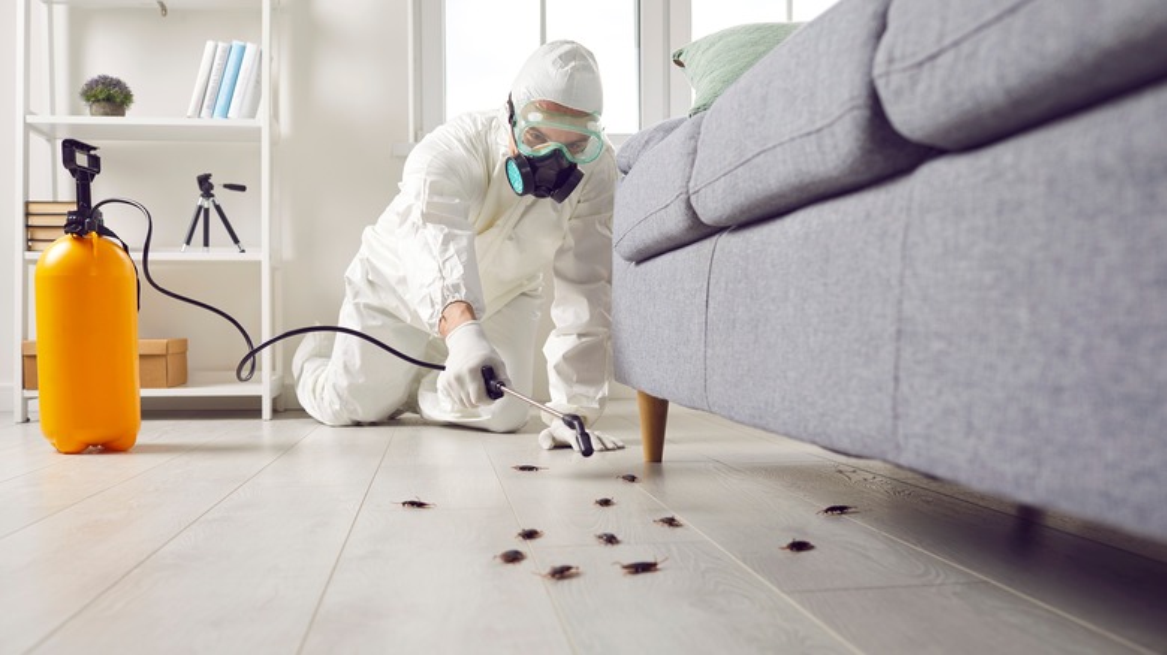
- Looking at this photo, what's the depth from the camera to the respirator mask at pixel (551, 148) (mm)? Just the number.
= 2285
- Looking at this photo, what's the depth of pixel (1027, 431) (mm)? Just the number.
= 1163
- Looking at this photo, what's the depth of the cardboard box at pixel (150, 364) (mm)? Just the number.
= 2846
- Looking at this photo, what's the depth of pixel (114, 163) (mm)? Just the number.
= 3090
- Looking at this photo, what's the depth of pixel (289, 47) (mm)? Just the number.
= 3134
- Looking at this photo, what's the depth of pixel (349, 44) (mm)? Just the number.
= 3154
